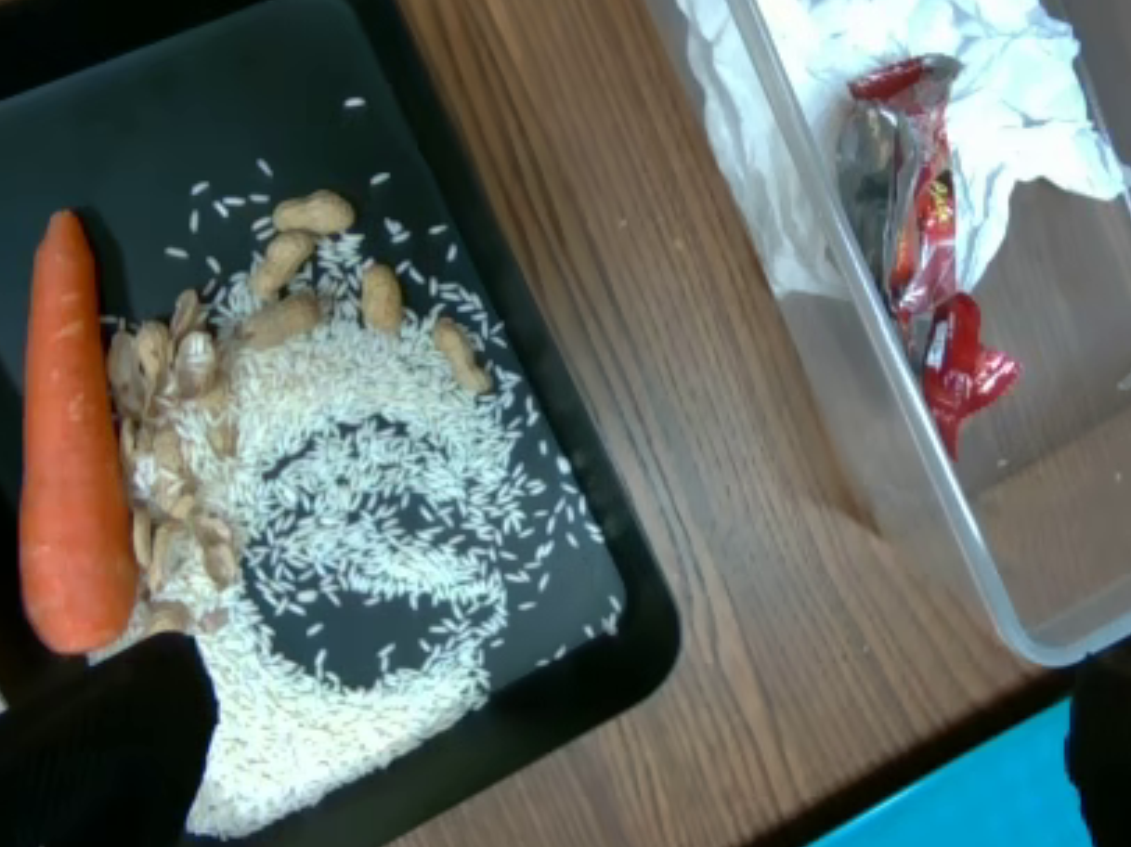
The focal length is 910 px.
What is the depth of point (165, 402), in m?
0.286
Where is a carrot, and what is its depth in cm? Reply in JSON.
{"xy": [79, 572], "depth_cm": 26.8}
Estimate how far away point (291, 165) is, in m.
0.300
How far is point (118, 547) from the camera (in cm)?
27.6
